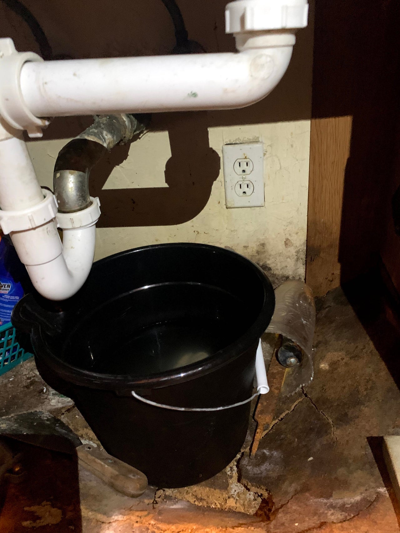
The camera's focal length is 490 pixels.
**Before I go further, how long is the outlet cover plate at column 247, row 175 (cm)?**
9.7 centimeters

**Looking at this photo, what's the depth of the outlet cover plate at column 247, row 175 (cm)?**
75.3 centimeters

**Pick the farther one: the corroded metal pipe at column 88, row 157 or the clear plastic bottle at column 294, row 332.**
The clear plastic bottle

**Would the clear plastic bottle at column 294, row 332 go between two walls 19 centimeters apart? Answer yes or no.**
Yes

